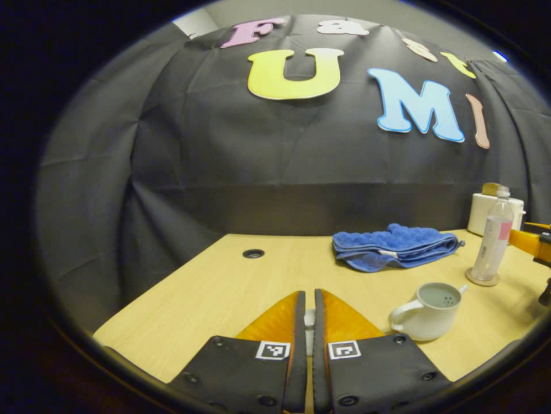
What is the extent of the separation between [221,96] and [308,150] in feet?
1.262

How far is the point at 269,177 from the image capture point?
558 mm

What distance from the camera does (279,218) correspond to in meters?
0.589

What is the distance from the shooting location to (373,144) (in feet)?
1.574

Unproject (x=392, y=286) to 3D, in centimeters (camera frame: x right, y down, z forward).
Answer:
(21.0, 16.9, 26.1)

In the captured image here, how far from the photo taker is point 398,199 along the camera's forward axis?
49.3 centimetres

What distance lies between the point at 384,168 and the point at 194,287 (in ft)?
2.003

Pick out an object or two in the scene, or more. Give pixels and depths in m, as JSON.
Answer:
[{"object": "teapot lid", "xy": [309, 323], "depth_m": 0.088}]

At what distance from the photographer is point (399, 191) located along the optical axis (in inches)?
19.17

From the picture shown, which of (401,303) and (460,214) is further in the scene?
(460,214)

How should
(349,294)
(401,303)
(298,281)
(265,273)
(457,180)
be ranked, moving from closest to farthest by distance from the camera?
(401,303) → (349,294) → (298,281) → (265,273) → (457,180)

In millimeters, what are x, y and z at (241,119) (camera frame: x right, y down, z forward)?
(-122, -315, 529)

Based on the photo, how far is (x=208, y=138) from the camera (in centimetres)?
55.3

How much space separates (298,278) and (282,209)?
0.284 metres

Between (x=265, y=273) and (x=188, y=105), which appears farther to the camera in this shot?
(x=188, y=105)

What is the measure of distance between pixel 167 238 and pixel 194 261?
352mm

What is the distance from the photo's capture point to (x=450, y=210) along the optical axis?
17.53 inches

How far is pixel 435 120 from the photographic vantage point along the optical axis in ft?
1.272
